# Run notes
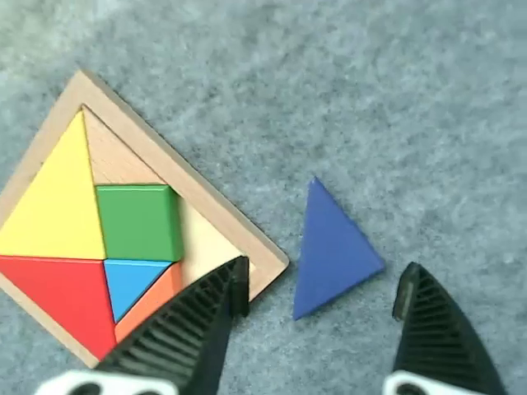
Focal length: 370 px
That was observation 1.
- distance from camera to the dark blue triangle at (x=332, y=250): 5.8 in
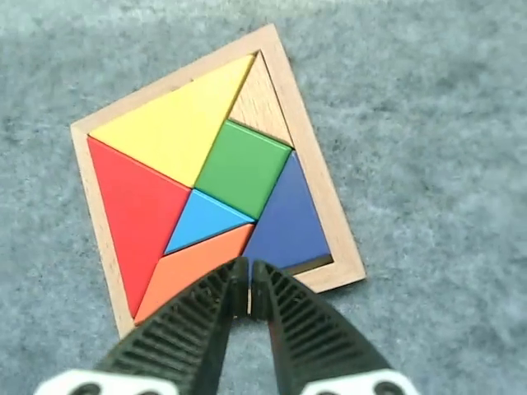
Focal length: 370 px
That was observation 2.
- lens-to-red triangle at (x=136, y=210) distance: 7.1 in
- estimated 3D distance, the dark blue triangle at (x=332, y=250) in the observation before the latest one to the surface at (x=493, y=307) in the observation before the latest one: 2.7 in
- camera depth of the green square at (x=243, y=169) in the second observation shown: 6.6 in
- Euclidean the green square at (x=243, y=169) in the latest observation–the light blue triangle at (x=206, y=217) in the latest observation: 1.1 in
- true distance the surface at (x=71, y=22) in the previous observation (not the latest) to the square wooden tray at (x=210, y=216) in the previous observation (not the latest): 4.0 in
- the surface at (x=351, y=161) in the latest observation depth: 6.4 in
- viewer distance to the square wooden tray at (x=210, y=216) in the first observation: 6.3 in
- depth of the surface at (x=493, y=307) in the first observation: 5.9 in
